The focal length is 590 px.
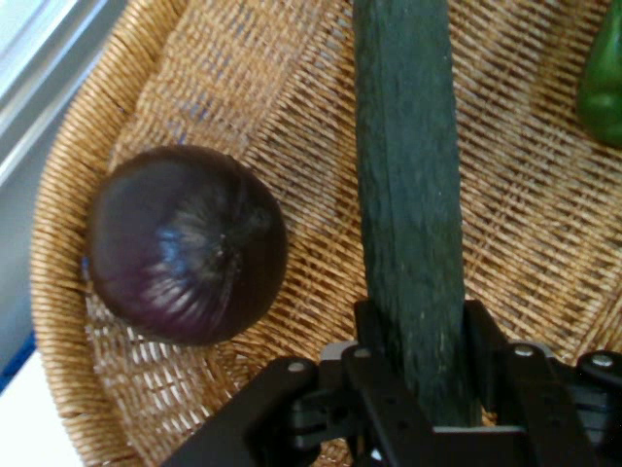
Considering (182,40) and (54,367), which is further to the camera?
(182,40)

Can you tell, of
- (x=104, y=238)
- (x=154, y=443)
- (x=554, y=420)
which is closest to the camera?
(x=554, y=420)

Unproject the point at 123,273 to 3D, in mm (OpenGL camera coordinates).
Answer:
(-69, -15, -217)

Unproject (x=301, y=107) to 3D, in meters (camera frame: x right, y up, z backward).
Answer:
(-0.005, 0.061, -0.284)

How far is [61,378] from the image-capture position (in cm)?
22.2

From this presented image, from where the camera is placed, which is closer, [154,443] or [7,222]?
[154,443]

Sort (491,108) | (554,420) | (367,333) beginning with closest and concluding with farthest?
(554,420) → (367,333) → (491,108)

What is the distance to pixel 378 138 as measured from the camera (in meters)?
0.172

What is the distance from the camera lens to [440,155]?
0.558 feet

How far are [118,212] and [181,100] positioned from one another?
7.1 centimetres

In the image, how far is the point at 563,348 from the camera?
25.0 cm

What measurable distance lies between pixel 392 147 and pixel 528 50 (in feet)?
0.451

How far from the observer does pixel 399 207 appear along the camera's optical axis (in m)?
0.167

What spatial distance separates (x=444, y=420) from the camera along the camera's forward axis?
16.1 centimetres

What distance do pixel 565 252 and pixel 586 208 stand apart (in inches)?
0.83

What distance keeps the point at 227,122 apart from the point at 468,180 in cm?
11.5

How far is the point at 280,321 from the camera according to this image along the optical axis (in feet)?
0.899

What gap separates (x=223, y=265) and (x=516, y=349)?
115 mm

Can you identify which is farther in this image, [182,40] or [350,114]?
[350,114]

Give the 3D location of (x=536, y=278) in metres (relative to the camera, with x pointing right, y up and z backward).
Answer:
(0.098, -0.020, -0.258)

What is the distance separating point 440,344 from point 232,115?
0.162 m

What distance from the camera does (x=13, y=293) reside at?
16.84 inches

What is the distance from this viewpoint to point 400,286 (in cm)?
16.5
